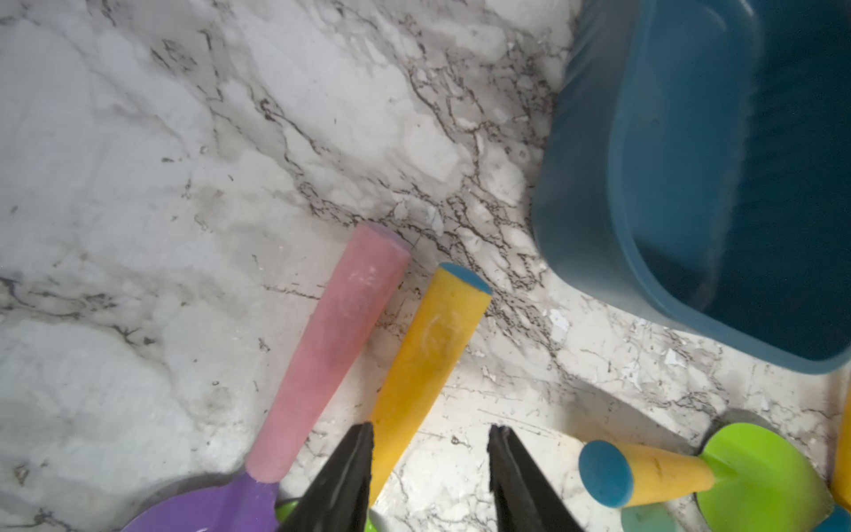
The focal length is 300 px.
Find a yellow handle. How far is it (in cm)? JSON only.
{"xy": [456, 300], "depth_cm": 11.0}
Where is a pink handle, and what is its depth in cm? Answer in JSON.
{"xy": [344, 326], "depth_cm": 11.2}
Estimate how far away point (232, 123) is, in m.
0.13
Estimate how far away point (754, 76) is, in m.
0.21
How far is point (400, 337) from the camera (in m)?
0.14
